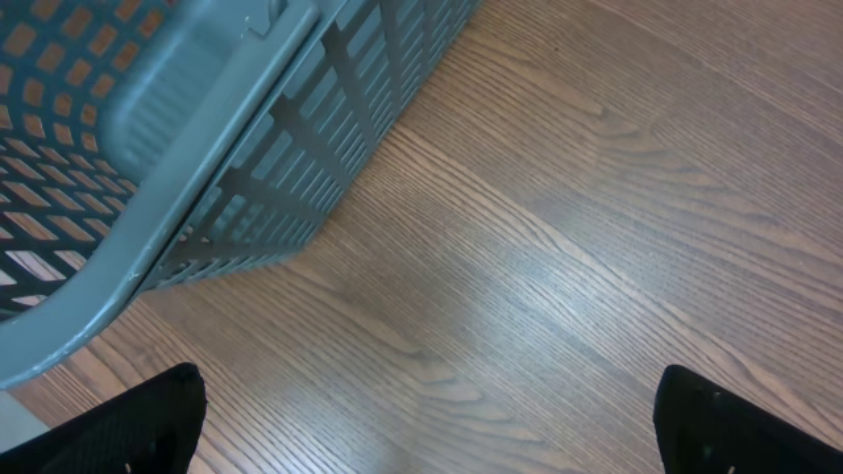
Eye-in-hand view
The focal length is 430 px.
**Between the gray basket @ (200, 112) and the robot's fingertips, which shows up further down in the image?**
In the image, the robot's fingertips appear further down.

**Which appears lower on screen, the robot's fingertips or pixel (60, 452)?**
In the frame, pixel (60, 452) appears lower than the robot's fingertips.

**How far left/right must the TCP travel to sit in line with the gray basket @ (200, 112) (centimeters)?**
Maybe 7.3 cm to the left.

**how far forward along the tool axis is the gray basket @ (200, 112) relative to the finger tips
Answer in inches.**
2.9 in in the pointing direction.

